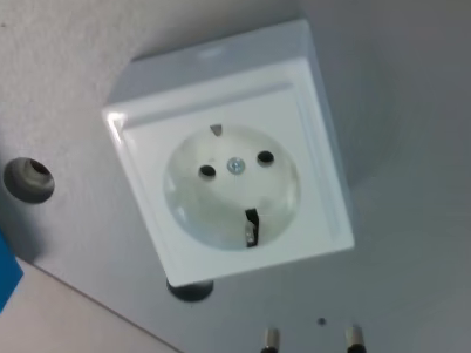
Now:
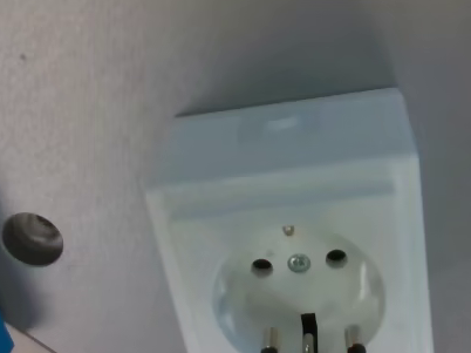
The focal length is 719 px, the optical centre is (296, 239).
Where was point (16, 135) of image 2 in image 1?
[5, 91]
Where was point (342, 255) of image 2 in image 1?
[270, 156]
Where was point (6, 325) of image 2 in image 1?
[15, 258]
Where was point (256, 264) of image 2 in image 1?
[202, 170]
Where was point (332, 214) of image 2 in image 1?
[246, 111]
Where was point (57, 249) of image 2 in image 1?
[50, 189]
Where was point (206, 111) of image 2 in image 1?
[155, 55]
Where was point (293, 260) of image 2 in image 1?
[231, 164]
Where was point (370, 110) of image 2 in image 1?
[281, 35]
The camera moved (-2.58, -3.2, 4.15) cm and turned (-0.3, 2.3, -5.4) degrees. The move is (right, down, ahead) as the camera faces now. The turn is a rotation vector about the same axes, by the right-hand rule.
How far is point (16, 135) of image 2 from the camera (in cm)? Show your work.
Match in image 1: (5, 91)
Lens distortion: small
With the camera's turn undone = (5, 91) rotated by (0.3, -2.3, 5.4) degrees = (-14, 56)
Disparity in y = 56 - 135 = -79 px
Pixels from centre = 56 - 239 = -183 px
Depth = (focal length * move down - pixels from centre * move ahead) / disparity = (719 * (-3.2) - (-183) * 4.15) / (-79) = (-2300.8 - (-759.45)) / (-79) = -1541.35 / (-79) = 19.5 cm
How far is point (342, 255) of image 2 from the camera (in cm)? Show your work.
Match in image 1: (270, 156)
Lens distortion: small
With the camera's turn undone = (270, 156) rotated by (0.3, -2.3, 5.4) degrees = (249, 149)
Disparity in y = 149 - 255 = -106 px
Pixels from centre = 149 - 239 = -90 px
Depth = (focal length * move down - pixels from centre * move ahead) / disparity = (719 * (-3.2) - (-90) * 4.15) / (-106) = (-2300.8 - (-373.5)) / (-106) = -1927.3 / (-106) = 18.2 cm
